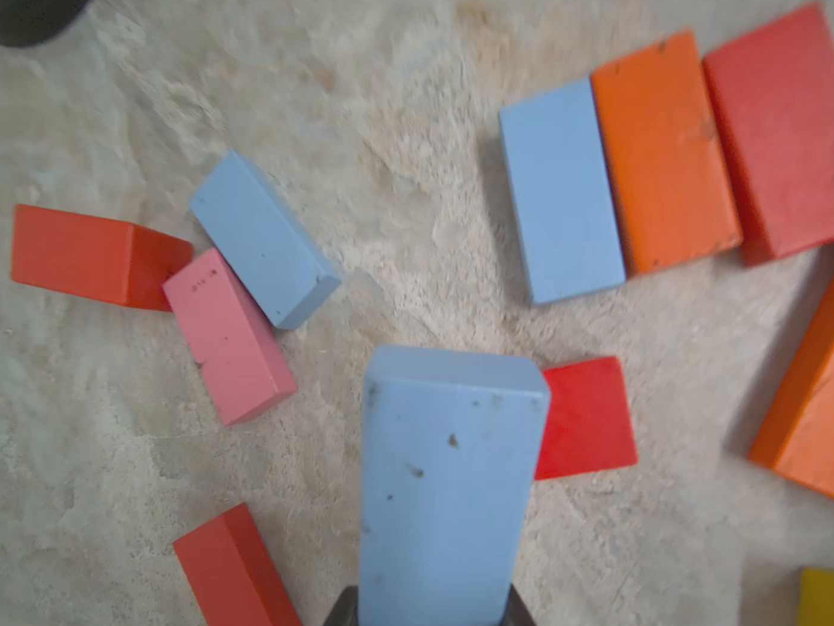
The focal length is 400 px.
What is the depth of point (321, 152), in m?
0.155
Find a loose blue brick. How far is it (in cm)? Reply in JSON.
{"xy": [262, 238], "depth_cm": 14.7}
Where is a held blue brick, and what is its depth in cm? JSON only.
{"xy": [442, 502], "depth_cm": 7.3}
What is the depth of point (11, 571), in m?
0.204
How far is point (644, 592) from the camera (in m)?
0.138
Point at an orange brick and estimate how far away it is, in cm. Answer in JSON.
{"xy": [668, 157], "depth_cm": 11.7}
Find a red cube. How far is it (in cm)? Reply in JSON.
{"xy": [586, 418], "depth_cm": 11.4}
